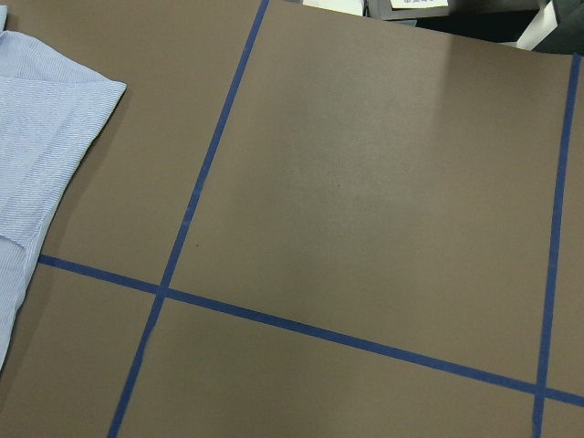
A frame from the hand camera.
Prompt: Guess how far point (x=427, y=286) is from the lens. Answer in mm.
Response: 451 mm

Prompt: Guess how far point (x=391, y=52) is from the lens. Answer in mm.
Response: 533 mm

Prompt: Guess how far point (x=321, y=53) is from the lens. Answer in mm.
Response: 533 mm

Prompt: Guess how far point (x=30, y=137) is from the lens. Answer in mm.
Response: 503 mm

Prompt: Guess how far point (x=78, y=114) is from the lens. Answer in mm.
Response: 509 mm

